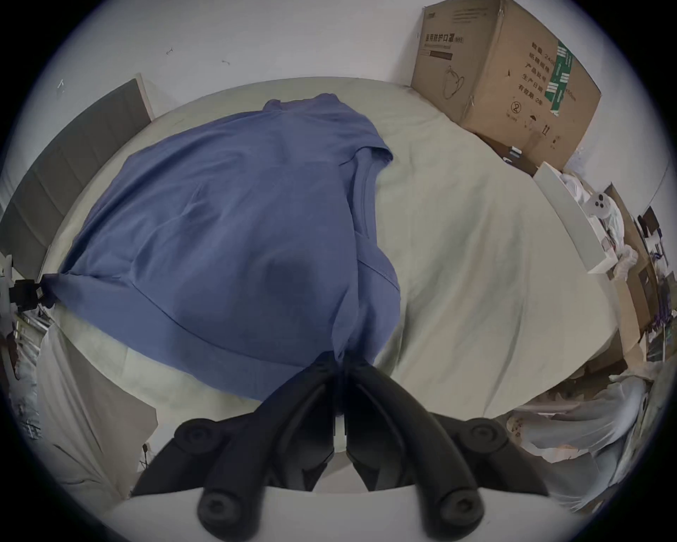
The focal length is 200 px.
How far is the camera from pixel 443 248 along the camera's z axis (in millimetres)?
171

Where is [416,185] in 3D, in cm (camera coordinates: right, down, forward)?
(9.4, -10.4, 21.6)

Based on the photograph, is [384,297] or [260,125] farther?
[260,125]

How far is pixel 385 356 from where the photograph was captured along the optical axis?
12.4 cm

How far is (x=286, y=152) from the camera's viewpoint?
0.230m

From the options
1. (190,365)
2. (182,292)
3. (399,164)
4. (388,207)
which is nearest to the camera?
(190,365)

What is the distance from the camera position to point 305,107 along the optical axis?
333 millimetres

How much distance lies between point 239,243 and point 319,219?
7.0 centimetres

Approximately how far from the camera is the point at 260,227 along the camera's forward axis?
0.531 ft

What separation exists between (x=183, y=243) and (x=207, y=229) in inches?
1.10

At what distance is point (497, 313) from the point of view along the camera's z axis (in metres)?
0.140

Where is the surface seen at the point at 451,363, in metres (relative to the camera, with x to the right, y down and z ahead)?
(0.083, 0.067, 0.121)

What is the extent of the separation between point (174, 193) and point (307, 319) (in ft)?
0.777

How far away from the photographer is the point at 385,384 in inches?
2.82

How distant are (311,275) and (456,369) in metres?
0.127

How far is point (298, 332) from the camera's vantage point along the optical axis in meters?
0.121

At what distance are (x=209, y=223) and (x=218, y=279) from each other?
0.065 metres

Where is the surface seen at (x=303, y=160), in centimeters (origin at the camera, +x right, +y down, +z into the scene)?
(-4.4, -13.8, 22.2)

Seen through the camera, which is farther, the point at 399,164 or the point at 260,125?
the point at 260,125

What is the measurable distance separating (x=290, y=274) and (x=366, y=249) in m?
0.059

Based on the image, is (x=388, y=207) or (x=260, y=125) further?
(x=260, y=125)

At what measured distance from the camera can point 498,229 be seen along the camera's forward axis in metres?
0.192

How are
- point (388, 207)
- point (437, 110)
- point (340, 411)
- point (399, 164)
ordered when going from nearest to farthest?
point (340, 411) → point (388, 207) → point (399, 164) → point (437, 110)
